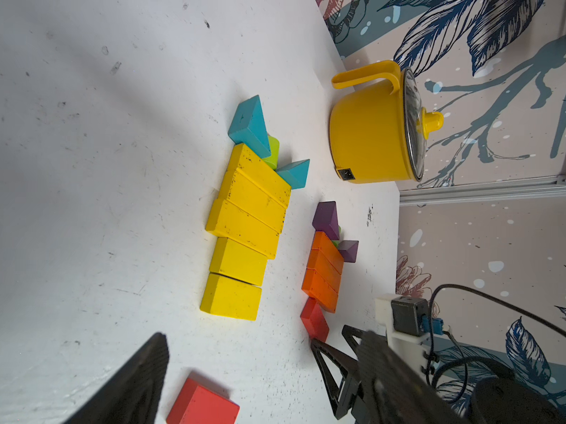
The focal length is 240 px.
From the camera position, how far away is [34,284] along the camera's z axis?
0.12m

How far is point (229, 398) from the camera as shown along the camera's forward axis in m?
0.23

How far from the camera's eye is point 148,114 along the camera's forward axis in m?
0.17

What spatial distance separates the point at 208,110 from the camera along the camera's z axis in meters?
0.22

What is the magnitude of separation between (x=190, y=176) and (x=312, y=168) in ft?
0.72

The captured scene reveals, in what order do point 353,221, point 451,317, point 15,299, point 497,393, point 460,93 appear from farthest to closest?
point 451,317, point 460,93, point 353,221, point 497,393, point 15,299

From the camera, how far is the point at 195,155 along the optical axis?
206 millimetres

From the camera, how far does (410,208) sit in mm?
923

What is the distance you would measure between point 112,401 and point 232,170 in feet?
0.62

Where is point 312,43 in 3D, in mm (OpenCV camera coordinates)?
(47, -265, 399)

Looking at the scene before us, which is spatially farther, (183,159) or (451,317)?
(451,317)

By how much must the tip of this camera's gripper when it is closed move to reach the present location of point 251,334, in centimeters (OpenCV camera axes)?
(-2.6, 7.3, 15.8)

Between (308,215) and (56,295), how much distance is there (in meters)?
0.29

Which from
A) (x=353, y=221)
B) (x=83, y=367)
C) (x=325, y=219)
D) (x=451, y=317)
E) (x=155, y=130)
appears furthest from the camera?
(x=451, y=317)

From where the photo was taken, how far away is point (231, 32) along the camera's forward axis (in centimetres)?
24.8

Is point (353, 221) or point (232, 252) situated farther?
point (353, 221)

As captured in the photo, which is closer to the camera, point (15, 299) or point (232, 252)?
point (15, 299)

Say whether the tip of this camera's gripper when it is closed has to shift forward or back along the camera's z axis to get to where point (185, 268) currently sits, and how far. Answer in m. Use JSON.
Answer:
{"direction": "forward", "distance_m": 0.098}

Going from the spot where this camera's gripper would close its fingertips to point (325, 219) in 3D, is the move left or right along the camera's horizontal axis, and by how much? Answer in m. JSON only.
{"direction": "right", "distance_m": 0.070}

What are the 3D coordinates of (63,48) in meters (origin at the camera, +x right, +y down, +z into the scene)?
(-0.134, -0.094, 0.132)

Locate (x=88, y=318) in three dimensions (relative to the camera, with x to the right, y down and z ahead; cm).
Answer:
(-12.1, 6.2, 13.8)

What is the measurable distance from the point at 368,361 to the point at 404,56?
0.60m

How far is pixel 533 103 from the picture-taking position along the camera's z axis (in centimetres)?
55.9

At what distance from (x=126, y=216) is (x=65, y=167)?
44 millimetres

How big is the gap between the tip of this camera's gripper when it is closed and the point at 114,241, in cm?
12.2

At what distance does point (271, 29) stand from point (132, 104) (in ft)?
0.74

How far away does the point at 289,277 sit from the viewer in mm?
314
